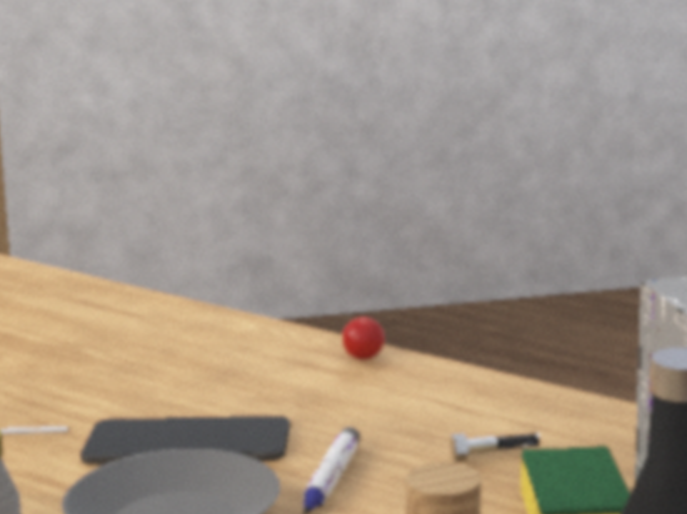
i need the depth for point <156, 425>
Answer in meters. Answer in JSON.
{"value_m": 1.23}

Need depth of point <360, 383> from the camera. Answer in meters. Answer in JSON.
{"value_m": 1.33}

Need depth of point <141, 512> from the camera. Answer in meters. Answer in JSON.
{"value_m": 1.09}

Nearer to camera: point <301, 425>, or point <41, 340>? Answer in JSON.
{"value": "point <301, 425>"}

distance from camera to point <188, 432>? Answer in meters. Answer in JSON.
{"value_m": 1.22}

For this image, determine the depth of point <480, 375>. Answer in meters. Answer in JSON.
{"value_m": 1.34}

